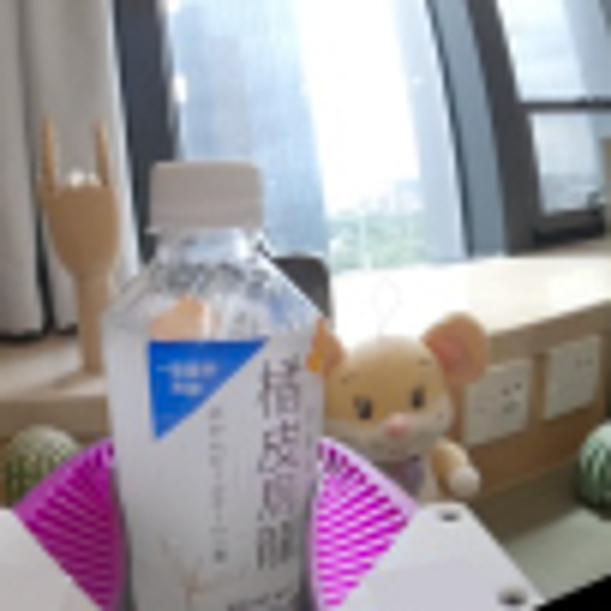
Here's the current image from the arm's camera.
What's the z-distance of point 326,560 from the camera? I need it in cm. Answer in a sentence. -> Point 326,560 sits 9.5 cm from the camera.
Which is closer to where the photo was taken from, point 62,98 or point 524,374? Answer in a sentence. -> Comparing point 62,98 and point 524,374, the smaller distance from the camera belongs to point 524,374.
Depth to point 398,572, please. I need it in cm. Answer in a sentence. -> Point 398,572 is at a depth of 8.9 cm.
What's the length of the vector from point 524,374 to point 326,560? I need it in cm. Answer in a sentence. -> The distance from point 524,374 to point 326,560 is 51.6 cm.
Let me know whether point 242,428 is farther from the camera than 20 cm. -> No.
How far into the scene is point 260,386, counting from the camera? I need it in cm. Answer in a sentence. -> Measured from the camera, point 260,386 is 10.4 cm away.
